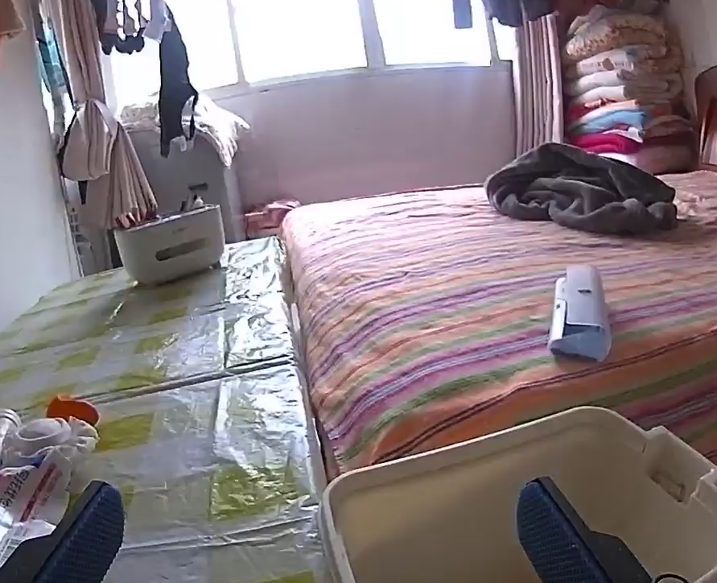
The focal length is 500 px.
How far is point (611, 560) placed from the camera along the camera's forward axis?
0.226ft

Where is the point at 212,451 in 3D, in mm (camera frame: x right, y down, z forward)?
(-107, 116, 339)

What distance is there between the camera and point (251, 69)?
259.8cm

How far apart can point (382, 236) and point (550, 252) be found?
1.217 ft

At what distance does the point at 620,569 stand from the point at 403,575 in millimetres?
255

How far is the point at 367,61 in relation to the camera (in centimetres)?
271.1

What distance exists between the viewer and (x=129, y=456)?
1.120 feet

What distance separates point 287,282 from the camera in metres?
0.857

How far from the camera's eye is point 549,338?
0.414m

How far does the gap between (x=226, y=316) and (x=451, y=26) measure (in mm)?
2800

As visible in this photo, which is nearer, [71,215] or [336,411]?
[336,411]

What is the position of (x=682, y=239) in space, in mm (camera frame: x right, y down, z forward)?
(601, -114, 774)

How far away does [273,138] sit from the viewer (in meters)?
2.701

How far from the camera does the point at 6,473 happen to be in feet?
0.806

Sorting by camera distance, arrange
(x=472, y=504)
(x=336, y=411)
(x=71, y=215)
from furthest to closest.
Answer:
(x=71, y=215), (x=336, y=411), (x=472, y=504)

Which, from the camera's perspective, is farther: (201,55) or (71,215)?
(201,55)

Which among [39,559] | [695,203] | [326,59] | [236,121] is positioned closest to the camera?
[39,559]

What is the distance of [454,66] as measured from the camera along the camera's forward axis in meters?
2.783

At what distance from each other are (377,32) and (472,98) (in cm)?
69.8

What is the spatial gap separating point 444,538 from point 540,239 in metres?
0.628

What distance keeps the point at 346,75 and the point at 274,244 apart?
2006mm

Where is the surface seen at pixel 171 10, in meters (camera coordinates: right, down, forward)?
(-0.769, -1.252, 1.796)

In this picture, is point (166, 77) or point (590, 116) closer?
point (166, 77)
